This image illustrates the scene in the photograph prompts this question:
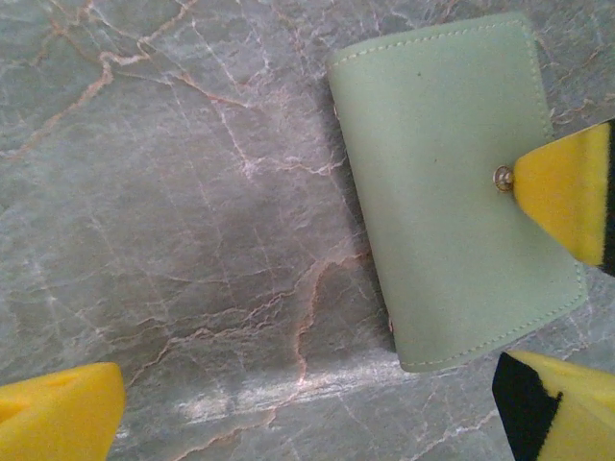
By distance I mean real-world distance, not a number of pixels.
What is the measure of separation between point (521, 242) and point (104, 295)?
137 millimetres

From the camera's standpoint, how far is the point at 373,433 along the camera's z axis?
13.6cm

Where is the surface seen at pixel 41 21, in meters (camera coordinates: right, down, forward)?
(-0.078, -0.063, 0.113)

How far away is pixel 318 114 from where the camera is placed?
128 millimetres

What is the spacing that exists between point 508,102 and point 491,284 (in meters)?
0.059

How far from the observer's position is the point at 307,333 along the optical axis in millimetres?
130

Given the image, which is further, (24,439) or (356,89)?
(356,89)

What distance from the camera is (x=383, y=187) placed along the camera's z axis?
0.118 meters

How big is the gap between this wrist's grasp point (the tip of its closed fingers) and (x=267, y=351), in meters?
0.038

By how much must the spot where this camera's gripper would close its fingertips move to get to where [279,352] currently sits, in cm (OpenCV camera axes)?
(-0.9, 0.7, 3.5)

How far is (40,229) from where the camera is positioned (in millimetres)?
115

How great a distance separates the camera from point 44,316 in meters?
0.116

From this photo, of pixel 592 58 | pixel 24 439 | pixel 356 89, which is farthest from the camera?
pixel 592 58

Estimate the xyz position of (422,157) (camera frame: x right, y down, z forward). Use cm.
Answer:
(3.7, -2.3, 11.6)

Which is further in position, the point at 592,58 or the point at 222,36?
the point at 592,58

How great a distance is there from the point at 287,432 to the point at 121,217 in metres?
0.091

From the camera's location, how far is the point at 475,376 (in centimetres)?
14.2

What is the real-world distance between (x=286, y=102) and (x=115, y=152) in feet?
0.187

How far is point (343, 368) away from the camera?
0.437 ft

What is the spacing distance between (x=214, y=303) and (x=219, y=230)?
2.4 cm

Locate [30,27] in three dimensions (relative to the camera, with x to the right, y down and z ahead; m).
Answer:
(-0.082, -0.061, 0.112)

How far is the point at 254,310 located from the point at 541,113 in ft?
0.383

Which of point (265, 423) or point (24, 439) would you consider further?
point (265, 423)

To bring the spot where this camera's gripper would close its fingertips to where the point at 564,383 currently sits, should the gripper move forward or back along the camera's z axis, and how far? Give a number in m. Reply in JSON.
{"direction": "back", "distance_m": 0.022}

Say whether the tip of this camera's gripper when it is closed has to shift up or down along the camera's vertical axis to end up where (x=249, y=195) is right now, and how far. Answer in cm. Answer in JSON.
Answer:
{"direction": "up", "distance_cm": 4.7}

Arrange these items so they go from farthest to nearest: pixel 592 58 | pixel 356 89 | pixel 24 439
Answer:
pixel 592 58
pixel 356 89
pixel 24 439

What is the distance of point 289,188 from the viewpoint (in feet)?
0.418
